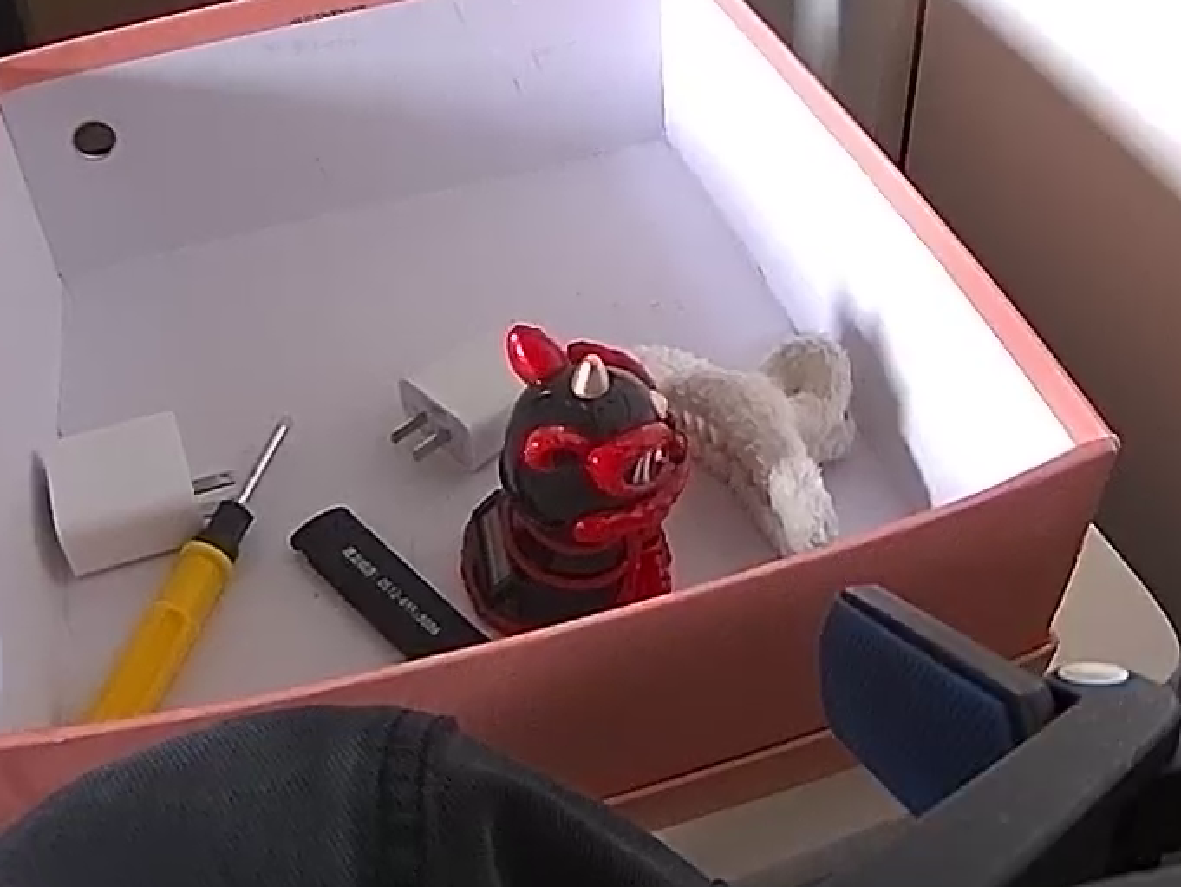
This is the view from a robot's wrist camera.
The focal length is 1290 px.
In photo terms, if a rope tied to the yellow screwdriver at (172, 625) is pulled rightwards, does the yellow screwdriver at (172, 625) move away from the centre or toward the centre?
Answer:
Toward the centre.
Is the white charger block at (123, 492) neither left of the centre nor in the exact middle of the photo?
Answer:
No.
